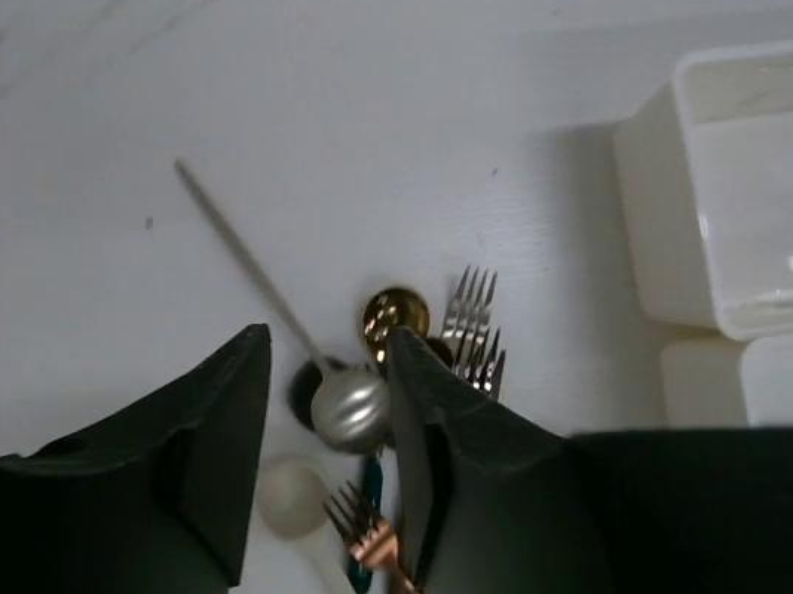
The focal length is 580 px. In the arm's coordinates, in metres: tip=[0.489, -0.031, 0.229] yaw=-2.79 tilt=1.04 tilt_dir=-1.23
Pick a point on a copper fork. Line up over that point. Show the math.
Copper fork: pixel (367, 533)
Spot straight below the gripper: (330, 352)
Gap right in the picture: about 0.021 m
Gap up in the picture: about -0.102 m
Picture right, in the arm's axes = (cos(yaw), sin(yaw)) = (cos(-2.79), sin(-2.79)) = (-0.939, -0.344)
Picture up, in the arm's axes = (-sin(yaw), cos(yaw)) = (0.344, -0.939)
Move = gap right * picture right + gap up * picture up = 0.021 * (-0.939, -0.344) + (-0.102) * (0.344, -0.939) = (-0.055, 0.089) m
Goal = tip + move = (0.489, -0.031) + (-0.055, 0.089) = (0.434, 0.058) m
Length of the move = sqrt((-0.055)^2 + 0.089^2) = 0.105 m
Lined up already (within 0.02 m)? 0.105 >= 0.02, so no
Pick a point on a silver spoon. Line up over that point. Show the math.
Silver spoon: pixel (351, 400)
Spot straight below the gripper: (330, 352)
Gap right in the picture: about 0.012 m
Gap up in the picture: about -0.027 m
Picture right, in the arm's axes = (cos(yaw), sin(yaw)) = (cos(-2.79), sin(-2.79)) = (-0.939, -0.344)
Picture up, in the arm's axes = (-sin(yaw), cos(yaw)) = (0.344, -0.939)
Move = gap right * picture right + gap up * picture up = 0.012 * (-0.939, -0.344) + (-0.027) * (0.344, -0.939) = (-0.021, 0.021) m
Goal = tip + move = (0.489, -0.031) + (-0.021, 0.021) = (0.468, -0.010) m
Length of the move = sqrt((-0.021)^2 + 0.021^2) = 0.030 m
Lined up already (within 0.02 m)? 0.030 >= 0.02, so no
